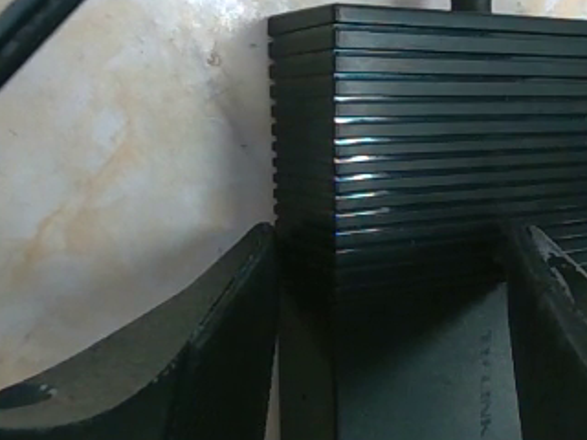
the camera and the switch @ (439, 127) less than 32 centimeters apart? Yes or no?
Yes

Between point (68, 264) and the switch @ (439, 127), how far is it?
6.8 centimeters

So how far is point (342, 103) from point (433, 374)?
Roughly 5.2 centimeters in a straight line.

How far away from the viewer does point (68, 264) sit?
Maybe 14.3 centimeters.

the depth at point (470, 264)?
The camera is 14.4 centimeters from point (470, 264).

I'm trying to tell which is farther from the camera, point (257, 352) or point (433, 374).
That would be point (433, 374).

